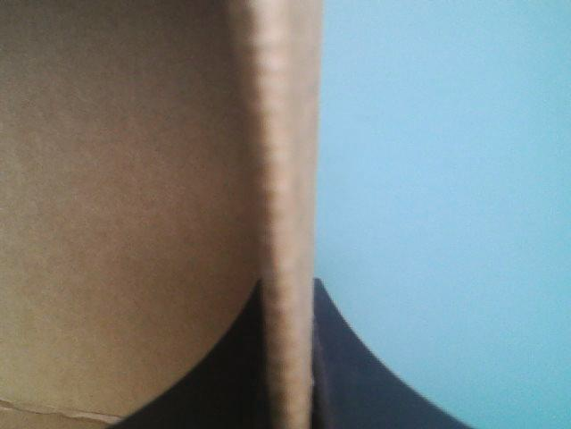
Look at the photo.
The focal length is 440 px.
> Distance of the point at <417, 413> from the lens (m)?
0.064 m
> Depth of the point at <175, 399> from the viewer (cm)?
6.6 cm
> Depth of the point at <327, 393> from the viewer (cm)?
6.9 cm
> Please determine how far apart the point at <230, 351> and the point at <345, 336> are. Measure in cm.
2.3 cm
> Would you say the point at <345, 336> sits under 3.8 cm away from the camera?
Nope
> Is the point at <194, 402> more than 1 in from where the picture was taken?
Yep
